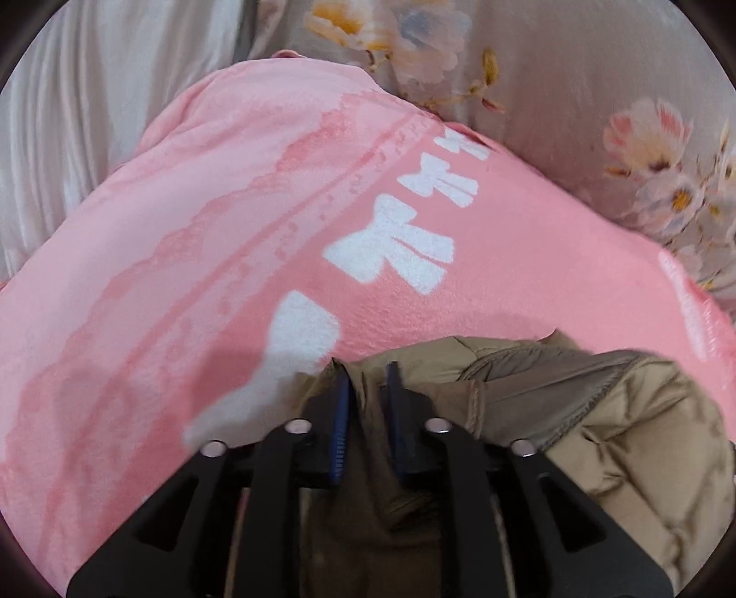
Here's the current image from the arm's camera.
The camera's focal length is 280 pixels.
- From the viewpoint of this shot, is the point at (553, 208) under 0.7 metres away?
= Yep
- Which of these is closer to the viewer: the point at (160, 320) or the point at (605, 288)?
= point at (160, 320)
- The point at (578, 226) or the point at (366, 401): which one is nearer the camera?
= point at (366, 401)
- Does the gap between the lens and the point at (171, 394) exceed 0.05 metres?
= Yep
- What distance separates the point at (331, 102) from the camera, in m? Number only.
= 0.302
- Find the real distance, not the image one, between the point at (366, 401) and the point at (605, 288). (in m) Number only.
= 0.341
